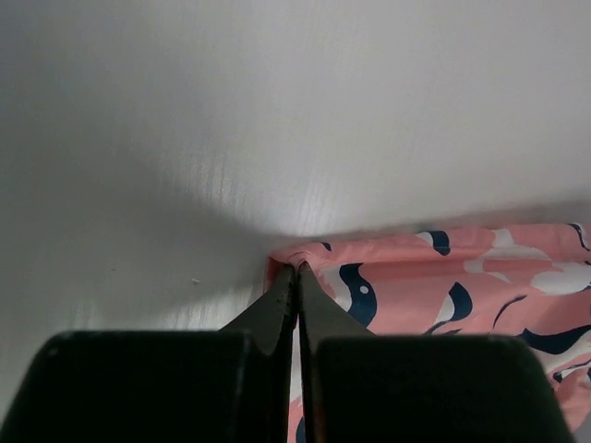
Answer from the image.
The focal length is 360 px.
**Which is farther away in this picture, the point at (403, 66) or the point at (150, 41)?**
point at (403, 66)

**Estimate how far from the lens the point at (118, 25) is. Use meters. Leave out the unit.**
0.09

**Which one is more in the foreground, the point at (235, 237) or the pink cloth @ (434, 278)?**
point at (235, 237)

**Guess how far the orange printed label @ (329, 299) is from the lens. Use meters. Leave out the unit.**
Orange printed label not visible.

